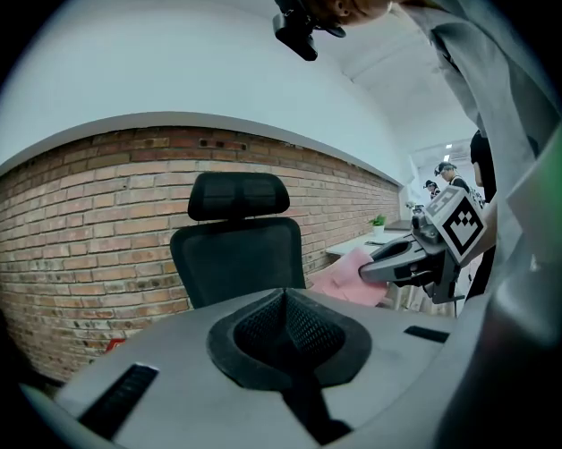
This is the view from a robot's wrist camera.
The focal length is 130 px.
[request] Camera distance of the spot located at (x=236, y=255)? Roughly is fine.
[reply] 51 cm.
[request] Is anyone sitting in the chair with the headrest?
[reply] No, that chair is empty.
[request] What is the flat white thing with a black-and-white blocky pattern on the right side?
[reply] It is a square printed marker attached to a gripper device.
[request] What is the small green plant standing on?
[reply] A white table or counter
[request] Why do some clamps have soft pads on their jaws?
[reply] Soft pads help keep the clamp from denting or scratching the workpiece.
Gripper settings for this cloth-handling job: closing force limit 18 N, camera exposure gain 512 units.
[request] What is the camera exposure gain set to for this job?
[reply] The camera exposure gain is set to 512 units.
